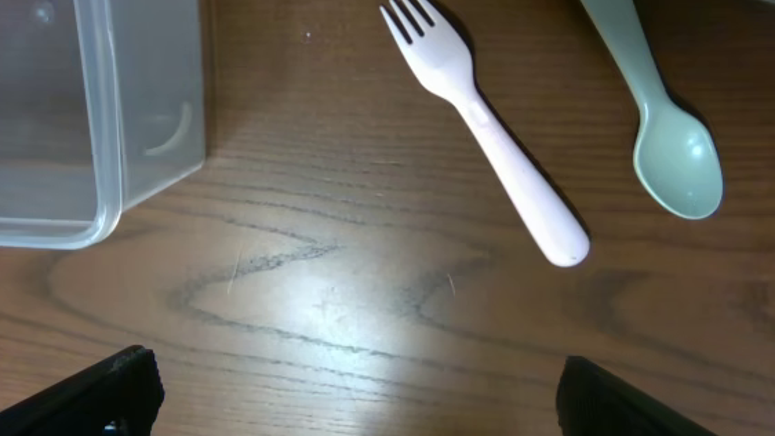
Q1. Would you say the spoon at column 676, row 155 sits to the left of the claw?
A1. no

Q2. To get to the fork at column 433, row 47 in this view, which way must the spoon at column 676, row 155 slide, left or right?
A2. left

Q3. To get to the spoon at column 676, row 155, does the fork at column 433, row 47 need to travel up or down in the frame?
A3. down

